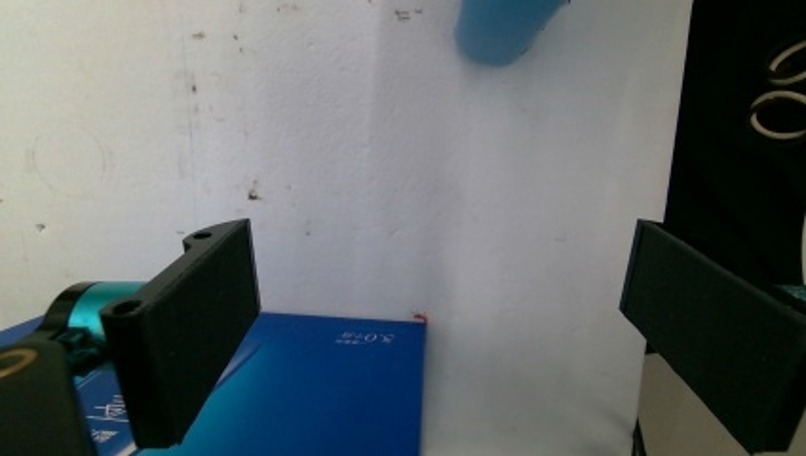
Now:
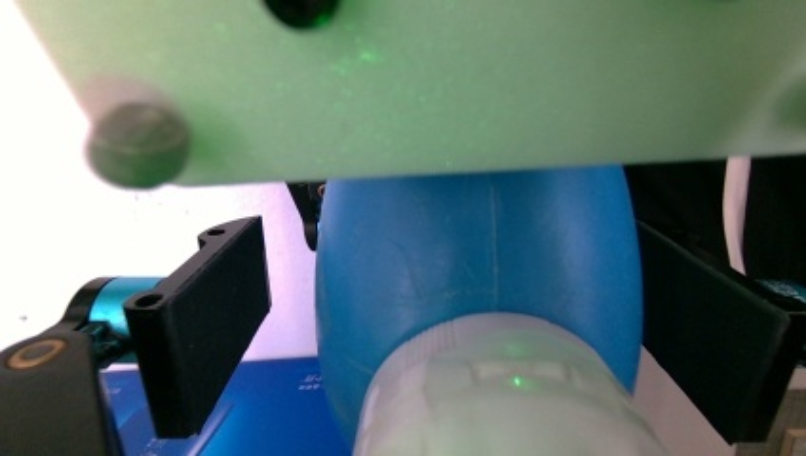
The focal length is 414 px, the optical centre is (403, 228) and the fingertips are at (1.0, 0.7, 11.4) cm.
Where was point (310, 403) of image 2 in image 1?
[348, 356]
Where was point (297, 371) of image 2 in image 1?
[331, 327]
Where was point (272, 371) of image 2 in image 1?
[301, 324]
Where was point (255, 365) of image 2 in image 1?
[279, 318]
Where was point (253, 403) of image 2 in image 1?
[279, 351]
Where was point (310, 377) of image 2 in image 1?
[348, 333]
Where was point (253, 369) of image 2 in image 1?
[277, 321]
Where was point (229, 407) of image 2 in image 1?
[252, 349]
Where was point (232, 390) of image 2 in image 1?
[255, 335]
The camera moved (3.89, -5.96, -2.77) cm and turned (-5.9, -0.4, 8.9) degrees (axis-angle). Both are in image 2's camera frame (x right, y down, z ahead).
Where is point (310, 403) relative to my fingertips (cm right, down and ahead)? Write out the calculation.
Match in image 1: (348, 356)
Lens distortion: small
Corrected for the turn = (348, 356) rotated by (5.9, 0.4, -8.9) degrees = (369, 317)
Shift in y = 317 - 403 = -86 px
Pixels from centre = 317 - 228 = 89 px
Depth = (focal length * move down - pixels from centre * move ahead) / shift = (414 * (-5.96) - 89 * (-2.77)) / (-86) = (-2467.44 - (-246.53)) / (-86) = -2220.91 / (-86) = 25.8 cm
Right of the camera = (x - centre x) * depth / focal length = (310 - 403) * 25.8 / 414 = -5.8 cm
Down from the camera = (y - centre y) * depth / focal length = (403 - 228) * 25.8 / 414 = 10.9 cm
Offset = (right, down, depth) - fingertips = (-5.8, 10.9, 25.8) - (1.0, 0.7, 11.4) = (-6.8, 10.2, 14.4) cm
Between the fingers? no
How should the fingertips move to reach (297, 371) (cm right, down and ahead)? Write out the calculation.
Match in image 1: (331, 327)
Lens distortion: small
Corrected for the turn = (331, 327) rotated by (5.9, 0.4, -8.9) degrees = (348, 292)
Shift in y = 292 - 371 = -79 px
Pixels from centre = 292 - 228 = 64 px
Depth = (focal length * move down - pixels from centre * move ahead) / shift = (414 * (-5.96) - 64 * (-2.77)) / (-79) = (-2467.44 - (-177.28)) / (-79) = -2290.16 / (-79) = 29.0 cm
Right of the camera = (x - centre x) * depth / focal length = (297 - 403) * 29.0 / 414 = -7.4 cm
Down from the camera = (y - centre y) * depth / focal length = (371 - 228) * 29.0 / 414 = 10.0 cm
Offset = (right, down, depth) - fingertips = (-7.4, 10.0, 29.0) - (1.0, 0.7, 11.4) = (-8.4, 9.3, 17.6) cm
Between the fingers? no
